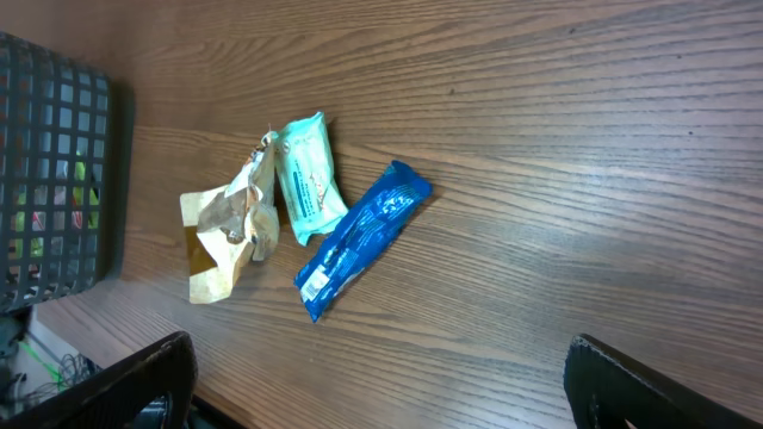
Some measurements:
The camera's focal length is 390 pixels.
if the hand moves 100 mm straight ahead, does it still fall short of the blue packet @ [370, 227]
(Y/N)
Y.
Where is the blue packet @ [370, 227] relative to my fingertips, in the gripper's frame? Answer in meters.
0.009 m to the left / 0.088 m down / 0.245 m forward.
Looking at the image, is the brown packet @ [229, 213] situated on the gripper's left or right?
Left.
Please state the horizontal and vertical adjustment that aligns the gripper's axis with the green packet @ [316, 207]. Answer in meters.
0.066 m to the left / 0.091 m down.
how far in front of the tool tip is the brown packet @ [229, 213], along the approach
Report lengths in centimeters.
29.7 cm.
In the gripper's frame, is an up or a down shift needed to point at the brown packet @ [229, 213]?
Down.
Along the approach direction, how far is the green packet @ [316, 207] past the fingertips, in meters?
0.296 m.
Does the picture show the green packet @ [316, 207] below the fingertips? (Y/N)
N.
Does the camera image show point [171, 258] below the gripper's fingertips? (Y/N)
N.
